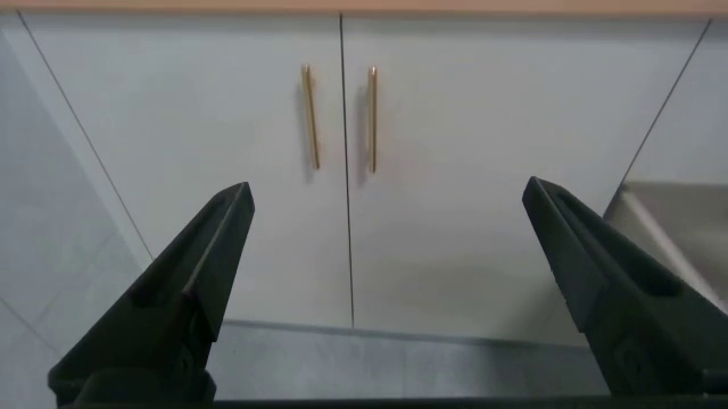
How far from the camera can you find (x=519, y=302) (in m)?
0.71

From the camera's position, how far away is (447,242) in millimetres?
621

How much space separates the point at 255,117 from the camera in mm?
499

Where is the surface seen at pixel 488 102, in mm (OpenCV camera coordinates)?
(160, -136, 458)

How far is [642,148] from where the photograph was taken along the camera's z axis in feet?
1.57

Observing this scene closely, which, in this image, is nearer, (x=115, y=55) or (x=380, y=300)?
(x=115, y=55)

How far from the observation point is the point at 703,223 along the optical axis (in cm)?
55.2

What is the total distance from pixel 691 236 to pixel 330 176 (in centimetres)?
58.5

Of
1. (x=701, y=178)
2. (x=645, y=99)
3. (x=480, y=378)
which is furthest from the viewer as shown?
(x=480, y=378)

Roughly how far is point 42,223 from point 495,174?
671 mm

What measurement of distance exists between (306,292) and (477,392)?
0.45 metres

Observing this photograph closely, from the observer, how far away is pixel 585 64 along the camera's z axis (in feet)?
1.37

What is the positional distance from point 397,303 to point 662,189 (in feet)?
1.58

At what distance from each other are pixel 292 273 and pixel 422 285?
0.822 feet

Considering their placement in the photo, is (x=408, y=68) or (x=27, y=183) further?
(x=27, y=183)

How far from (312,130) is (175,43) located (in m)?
0.20

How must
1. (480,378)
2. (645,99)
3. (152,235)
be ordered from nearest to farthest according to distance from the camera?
(645,99) → (152,235) → (480,378)

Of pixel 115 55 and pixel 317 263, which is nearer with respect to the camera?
pixel 115 55

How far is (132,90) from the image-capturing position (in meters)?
0.49

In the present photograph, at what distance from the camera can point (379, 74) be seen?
0.45 metres

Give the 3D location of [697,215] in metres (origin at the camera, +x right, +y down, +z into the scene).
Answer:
(0.512, 0.008, 0.542)

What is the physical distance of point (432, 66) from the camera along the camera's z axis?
1.423ft

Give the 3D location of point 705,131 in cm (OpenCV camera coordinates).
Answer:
(44.5, -10.2, 45.9)
